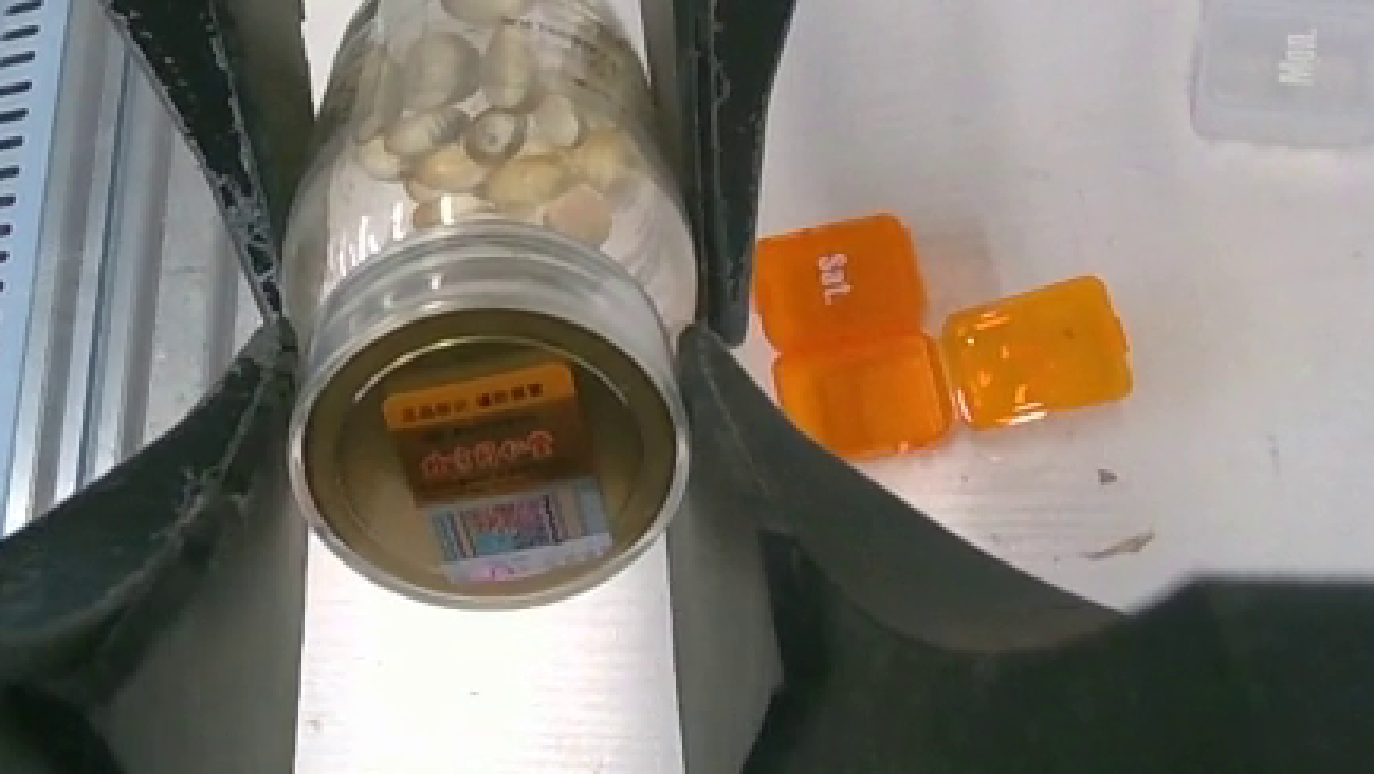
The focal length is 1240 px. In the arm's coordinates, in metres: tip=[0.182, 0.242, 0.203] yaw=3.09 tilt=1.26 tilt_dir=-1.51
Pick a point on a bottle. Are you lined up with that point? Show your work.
Bottle: pixel (487, 233)
Spot straight below the gripper: (497, 358)
Error right in the picture ≈ 0.007 m
Error up in the picture ≈ 0.007 m
Picture right, in the arm's axes = (cos(yaw), sin(yaw)) = (cos(3.09), sin(3.09)) = (-0.999, 0.052)
Picture up, in the arm's axes = (-sin(yaw), cos(yaw)) = (-0.052, -0.999)
Move = error right × picture right + error up × picture up = 0.007 × (-0.999, 0.052) + 0.007 × (-0.052, -0.999) = (-0.007, -0.007) m
New position = tip + move = (0.182, 0.242) + (-0.007, -0.007) = (0.175, 0.235) m
Length of the move = √((-0.007)² + (-0.007)²) = 0.010 m
Lined up (within 0.02 m)? 0.010 < 0.02, so yes
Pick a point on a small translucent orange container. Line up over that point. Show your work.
Small translucent orange container: pixel (1036, 353)
Spot straight below the gripper: (497, 358)
Error right in the picture ≈ 0.073 m
Error up in the picture ≈ 0.032 m
Picture right, in the arm's axes = (cos(yaw), sin(yaw)) = (cos(3.09), sin(3.09)) = (-0.999, 0.052)
Picture up, in the arm's axes = (-sin(yaw), cos(yaw)) = (-0.052, -0.999)
Move = error right × picture right + error up × picture up = 0.073 × (-0.999, 0.052) + 0.032 × (-0.052, -0.999) = (-0.075, -0.028) m
New position = tip + move = (0.182, 0.242) + (-0.075, -0.028) = (0.107, 0.214) m
Length of the move = √((-0.075)² + (-0.028)²) = 0.080 m
Lined up before the move (within 0.02 m)? 0.080 ≥ 0.02, so no
